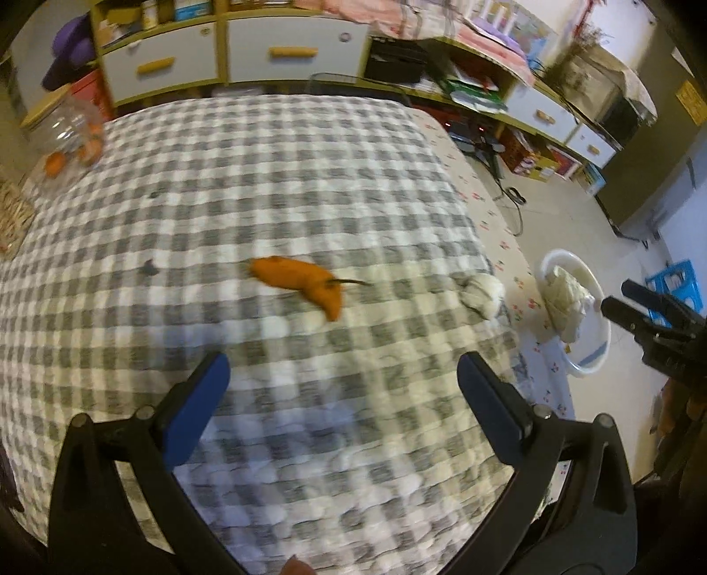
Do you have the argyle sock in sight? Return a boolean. false
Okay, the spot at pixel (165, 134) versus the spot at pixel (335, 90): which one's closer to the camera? the spot at pixel (165, 134)
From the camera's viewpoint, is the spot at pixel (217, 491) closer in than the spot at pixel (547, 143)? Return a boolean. true
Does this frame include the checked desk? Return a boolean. true
